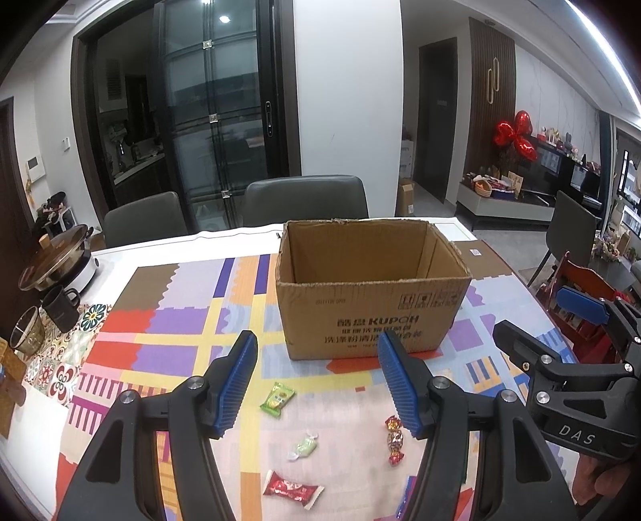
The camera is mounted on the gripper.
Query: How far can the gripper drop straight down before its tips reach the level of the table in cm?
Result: 21.4
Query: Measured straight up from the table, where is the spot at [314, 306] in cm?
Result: 12.3
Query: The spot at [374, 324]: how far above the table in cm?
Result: 8.6
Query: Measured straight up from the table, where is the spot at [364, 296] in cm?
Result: 13.6
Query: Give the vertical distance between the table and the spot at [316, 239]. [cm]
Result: 12.4
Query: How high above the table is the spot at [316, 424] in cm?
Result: 0.0
